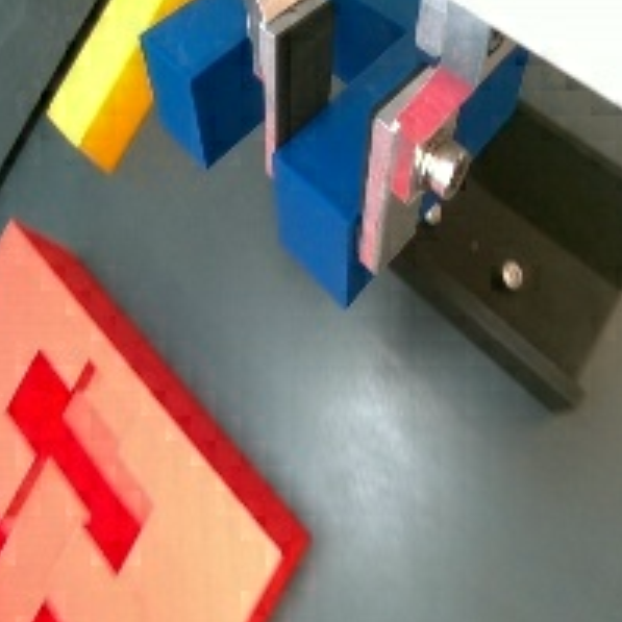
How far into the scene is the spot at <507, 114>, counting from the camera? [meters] 0.194
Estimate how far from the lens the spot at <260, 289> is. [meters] 0.309
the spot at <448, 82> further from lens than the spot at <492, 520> No
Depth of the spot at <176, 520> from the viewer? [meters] 0.243
